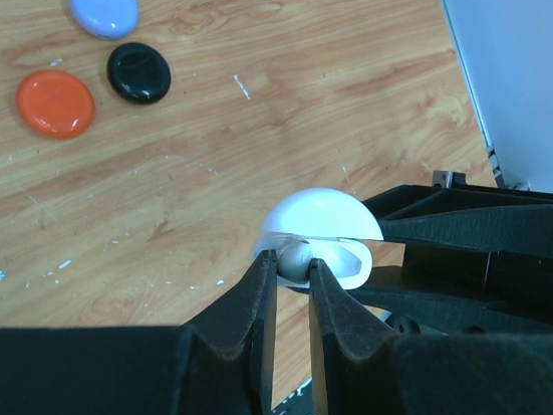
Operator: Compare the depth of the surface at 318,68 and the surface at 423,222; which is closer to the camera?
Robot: the surface at 423,222
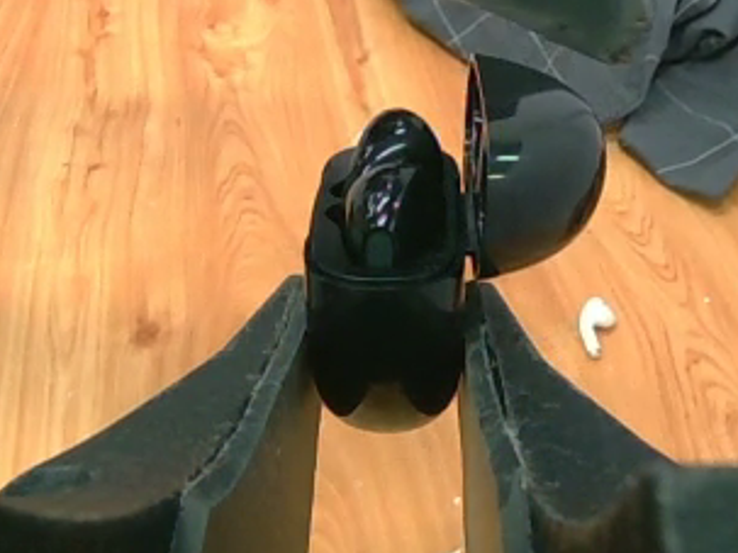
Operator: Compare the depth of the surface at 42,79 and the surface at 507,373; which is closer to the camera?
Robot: the surface at 507,373
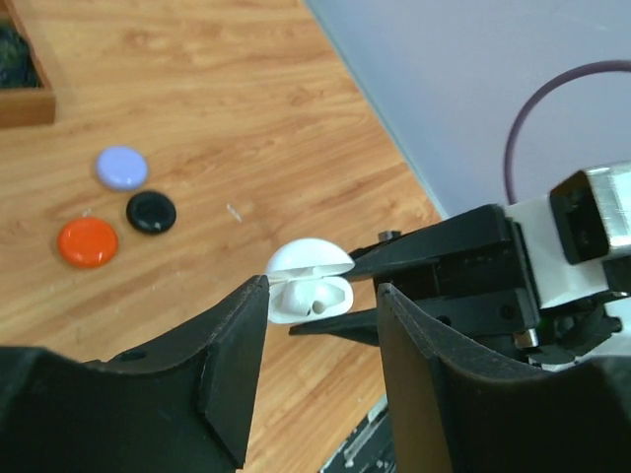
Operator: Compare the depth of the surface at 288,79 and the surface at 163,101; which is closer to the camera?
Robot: the surface at 163,101
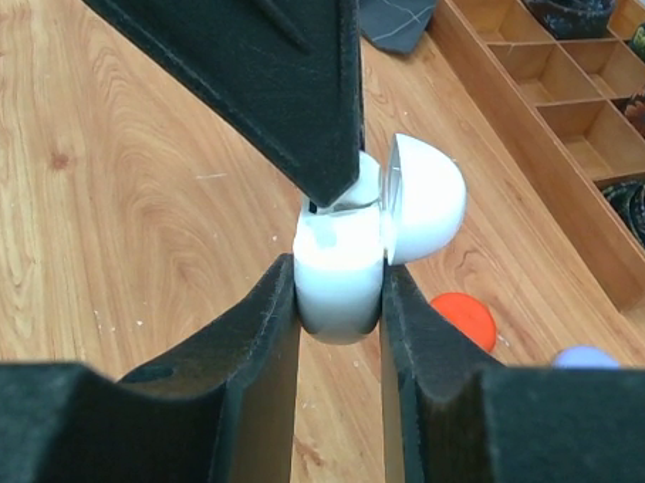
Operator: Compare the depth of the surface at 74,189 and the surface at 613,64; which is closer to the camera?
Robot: the surface at 74,189
